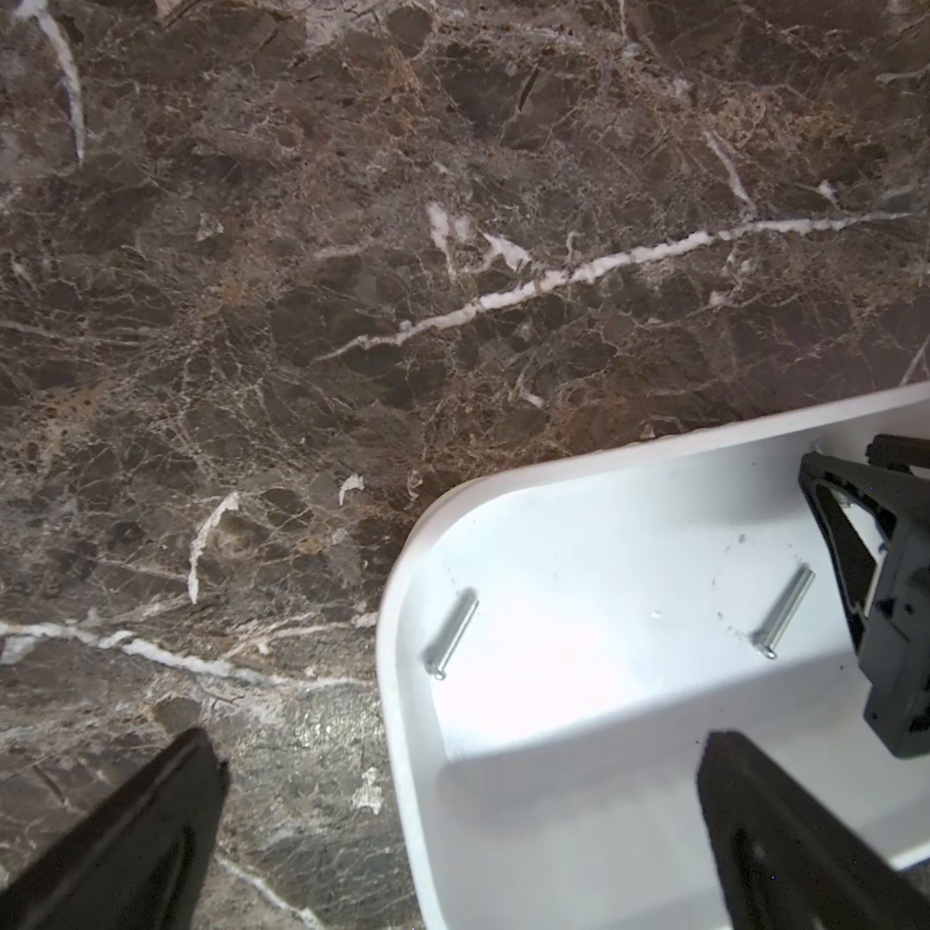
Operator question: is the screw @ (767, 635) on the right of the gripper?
Yes.
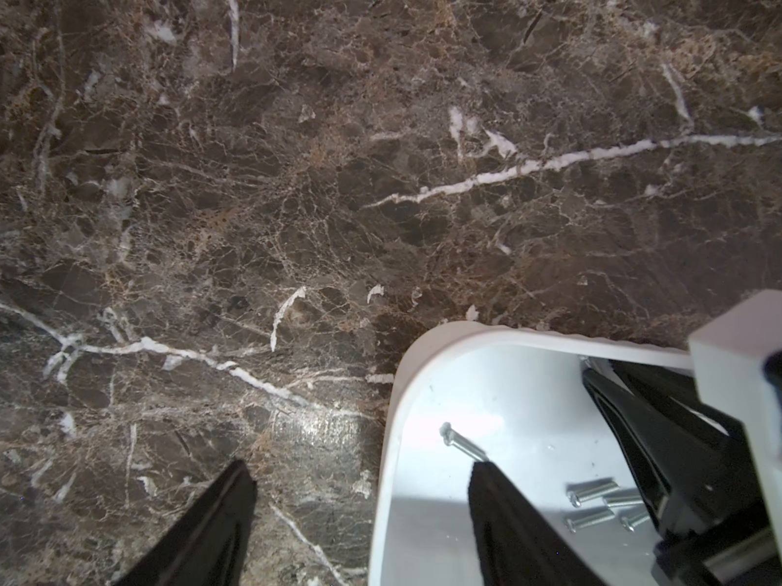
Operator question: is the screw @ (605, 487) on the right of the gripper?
Yes.
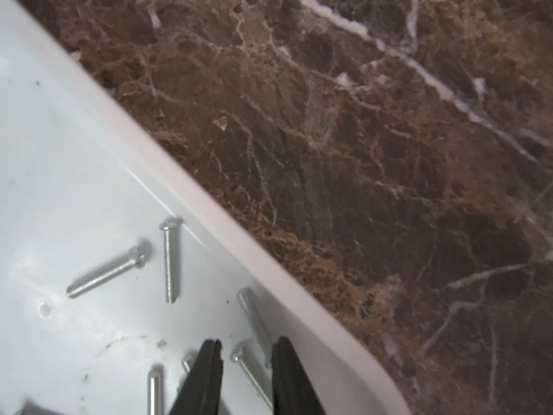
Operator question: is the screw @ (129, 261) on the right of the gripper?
No.
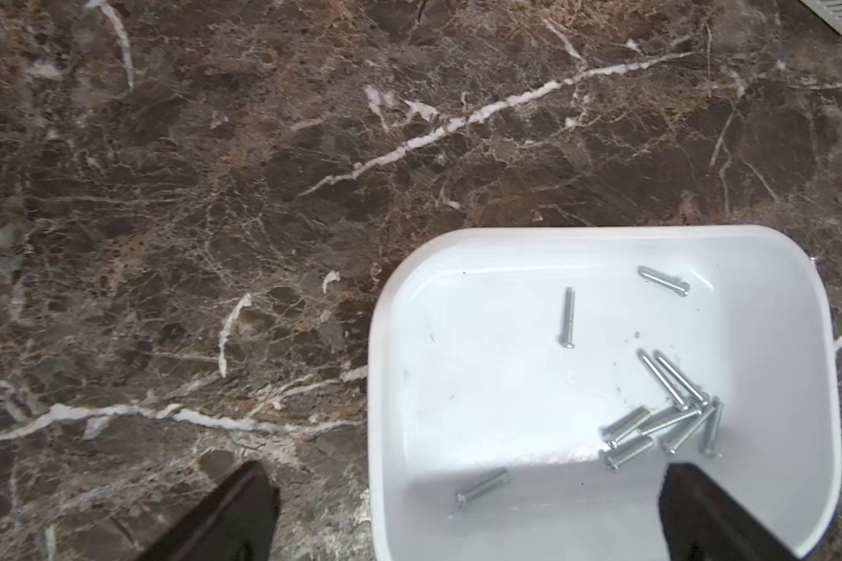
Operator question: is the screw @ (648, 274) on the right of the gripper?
Yes.
